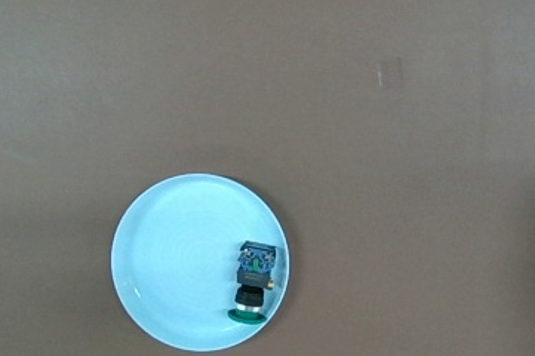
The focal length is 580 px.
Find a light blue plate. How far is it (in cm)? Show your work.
Position in the image: (181, 236)
Opposite edges: (111, 262), (288, 262)
Size in the image = 288 - 111 = 177 px
True size ≈ 18.2 cm
Depth = focal length × true size / size in the image = 580 × 18.2 / 177 = 59.6 cm
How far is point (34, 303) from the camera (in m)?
0.62
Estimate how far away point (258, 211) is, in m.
0.59
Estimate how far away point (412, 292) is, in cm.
59.4
